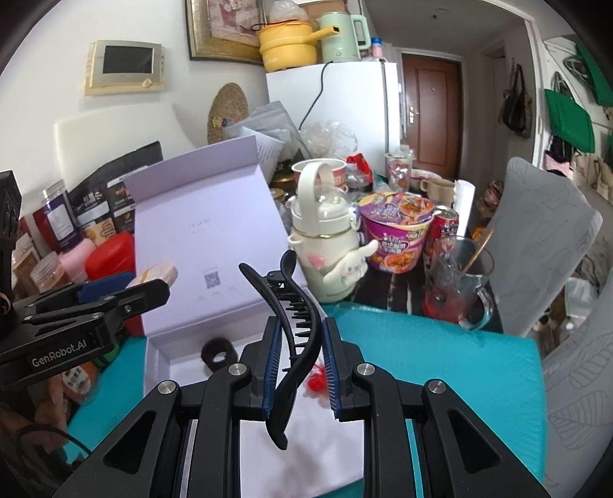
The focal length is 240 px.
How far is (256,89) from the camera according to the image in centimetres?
79.3

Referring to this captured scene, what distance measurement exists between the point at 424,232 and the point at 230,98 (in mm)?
567

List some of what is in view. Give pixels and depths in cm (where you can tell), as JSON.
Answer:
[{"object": "noodle cup", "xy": [399, 234], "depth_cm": 33.3}, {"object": "glass mug", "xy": [458, 284]}, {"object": "white cartoon bottle", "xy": [326, 245], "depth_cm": 28.5}, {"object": "black hair tie", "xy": [217, 354]}, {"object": "box", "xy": [262, 450], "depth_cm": 17.9}]

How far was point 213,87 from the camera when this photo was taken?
59.1cm

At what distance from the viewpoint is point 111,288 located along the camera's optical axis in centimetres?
14.9

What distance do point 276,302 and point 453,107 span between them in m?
3.883

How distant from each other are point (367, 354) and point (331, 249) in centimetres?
13.5

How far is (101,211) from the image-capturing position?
0.295 meters

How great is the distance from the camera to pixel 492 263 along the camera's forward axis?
8.64 inches

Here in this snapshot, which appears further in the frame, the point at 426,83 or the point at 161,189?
the point at 426,83

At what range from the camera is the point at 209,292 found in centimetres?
27.3

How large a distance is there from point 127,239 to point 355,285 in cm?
36.5

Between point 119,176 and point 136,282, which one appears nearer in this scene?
point 136,282

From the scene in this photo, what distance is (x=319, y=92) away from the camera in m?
0.699

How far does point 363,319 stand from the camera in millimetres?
301

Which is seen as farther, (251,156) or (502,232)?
(502,232)

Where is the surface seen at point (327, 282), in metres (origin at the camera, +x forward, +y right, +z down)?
(0.283, 0.031, 0.026)

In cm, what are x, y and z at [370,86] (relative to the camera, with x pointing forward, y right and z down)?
(63.8, 24.2, -61.6)
